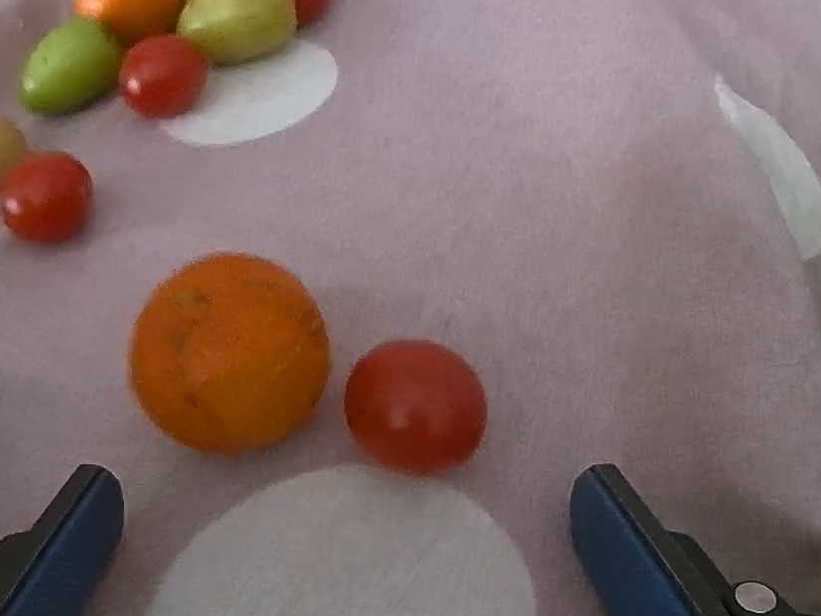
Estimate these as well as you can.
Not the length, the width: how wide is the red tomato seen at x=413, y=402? 2.8 centimeters
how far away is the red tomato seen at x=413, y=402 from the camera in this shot 11.6 centimeters
